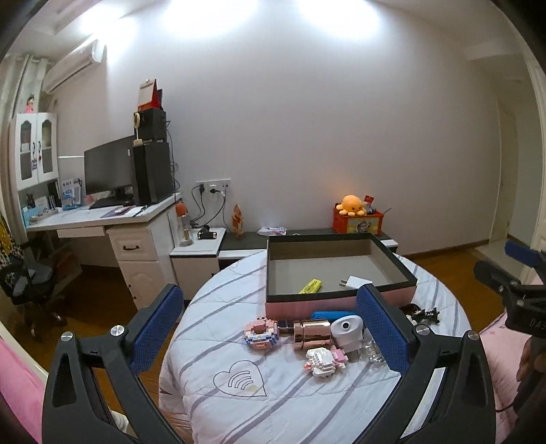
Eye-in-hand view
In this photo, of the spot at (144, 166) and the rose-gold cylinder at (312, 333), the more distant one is the spot at (144, 166).
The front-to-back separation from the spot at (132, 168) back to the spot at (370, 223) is 32.1 centimeters.
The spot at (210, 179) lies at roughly 137.3 centimeters from the camera.
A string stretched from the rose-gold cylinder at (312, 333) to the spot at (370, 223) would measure 123.4 centimeters.
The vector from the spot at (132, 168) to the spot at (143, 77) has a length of 79.6 centimeters.
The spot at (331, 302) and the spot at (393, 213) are 155.7 centimeters apart.
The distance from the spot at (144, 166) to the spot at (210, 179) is 48.1 centimeters.
